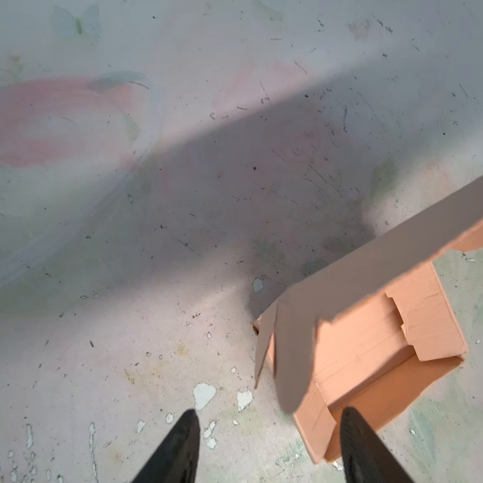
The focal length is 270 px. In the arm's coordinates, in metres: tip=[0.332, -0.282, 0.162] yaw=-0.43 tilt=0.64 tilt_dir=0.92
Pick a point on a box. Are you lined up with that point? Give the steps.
Box: pixel (344, 329)
Going straight down, the gripper lands at: (236, 353)
Error right in the picture: about 0.098 m
Error up in the picture: about 0.019 m
Picture right, in the arm's axes = (cos(yaw), sin(yaw)) = (cos(-0.43), sin(-0.43)) = (0.909, -0.417)
Picture up, in the arm's axes = (-sin(yaw), cos(yaw)) = (0.417, 0.909)
Move = error right * picture right + error up * picture up = 0.098 * (0.909, -0.417) + 0.019 * (0.417, 0.909) = (0.097, -0.024) m
Goal = tip + move = (0.332, -0.282) + (0.097, -0.024) = (0.429, -0.306) m
Length of the move = sqrt(0.097^2 + (-0.024)^2) = 0.100 m
Lined up (within 0.02 m)? 0.100 >= 0.02, so no
